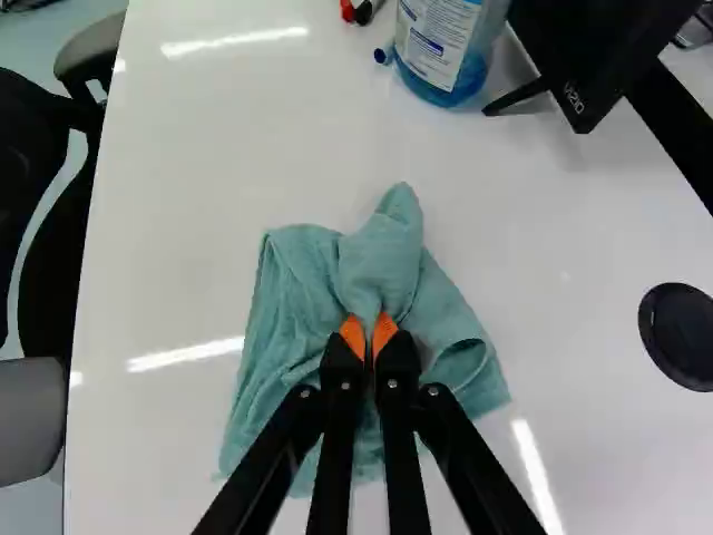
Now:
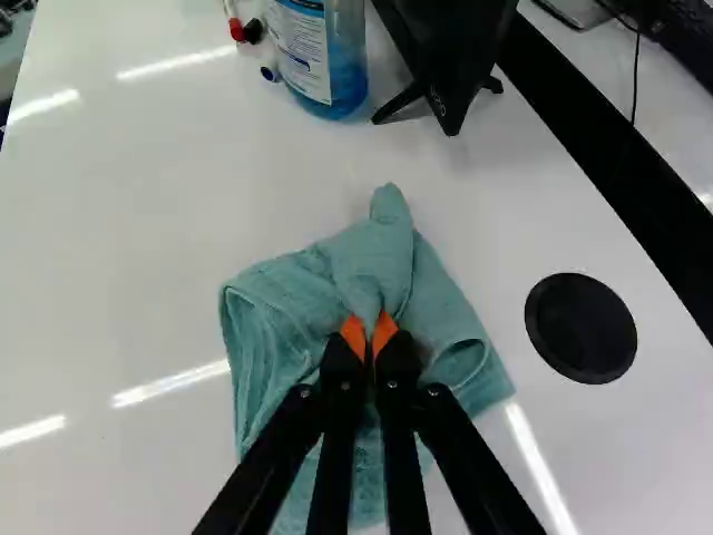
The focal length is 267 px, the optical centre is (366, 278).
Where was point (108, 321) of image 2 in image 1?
[232, 276]
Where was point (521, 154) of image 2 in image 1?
[632, 161]
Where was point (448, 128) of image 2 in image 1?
[580, 126]
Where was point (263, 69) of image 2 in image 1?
[377, 51]
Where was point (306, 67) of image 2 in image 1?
[439, 51]
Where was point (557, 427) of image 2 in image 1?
[666, 427]
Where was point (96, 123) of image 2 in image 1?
[210, 86]
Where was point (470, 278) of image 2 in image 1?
[584, 276]
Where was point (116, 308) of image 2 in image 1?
[240, 264]
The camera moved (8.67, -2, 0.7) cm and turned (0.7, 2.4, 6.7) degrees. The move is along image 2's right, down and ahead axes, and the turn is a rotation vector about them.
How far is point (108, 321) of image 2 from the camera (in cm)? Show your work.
Match in image 1: (232, 276)
Lens distortion: small
Without the rotation = (232, 276) rotated by (-0.7, -2.4, -6.7) degrees = (219, 296)
Shift in x = 219 - 108 = 111 px
Pixels from centre = 219 - 366 = -147 px
Depth = (focal length × move right - pixels from centre × move ahead) / shift = (267 × 8.67 - (-147) × 0.7) / 111 = (2314.89 - (-102.9)) / 111 = 2417.79 / 111 = 21.8 cm
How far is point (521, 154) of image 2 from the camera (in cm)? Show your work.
Match in image 1: (632, 161)
Lens distortion: too large to triangulate
Estimated depth ≈ 27.2 cm
